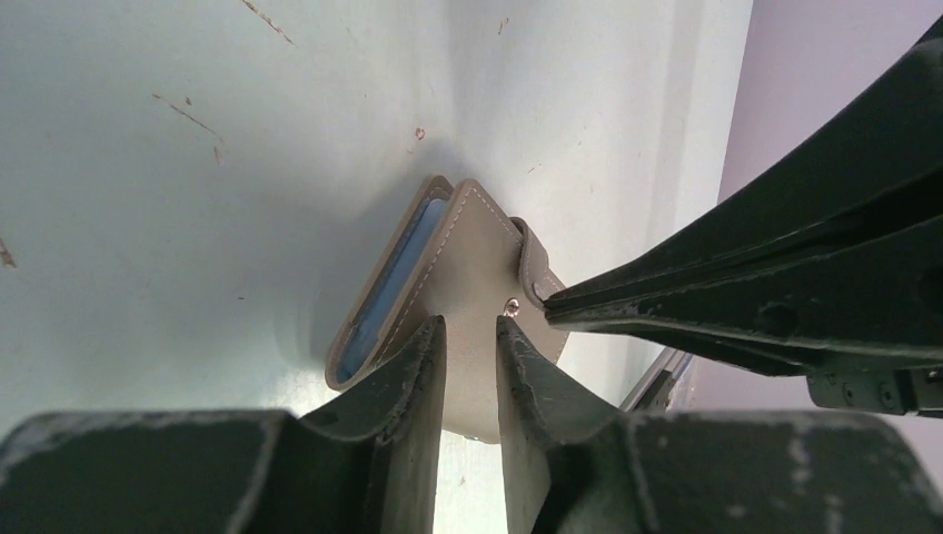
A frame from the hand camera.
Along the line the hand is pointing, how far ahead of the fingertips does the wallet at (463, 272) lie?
~0.016 m.
